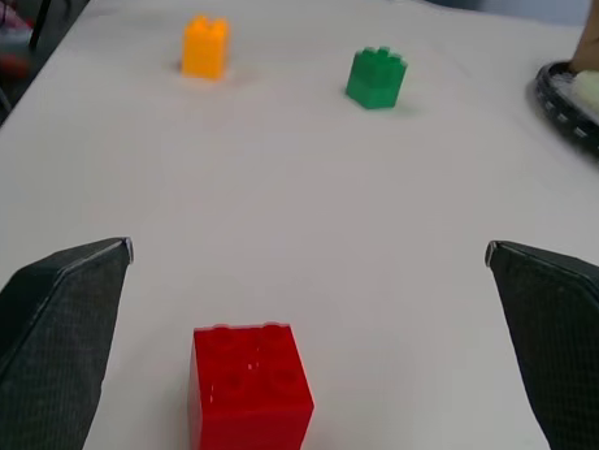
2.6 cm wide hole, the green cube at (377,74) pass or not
no
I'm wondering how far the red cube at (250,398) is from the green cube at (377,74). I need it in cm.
~30.8 cm
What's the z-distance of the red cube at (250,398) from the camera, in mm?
~135 mm
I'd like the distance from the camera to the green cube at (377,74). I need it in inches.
~15.2 in
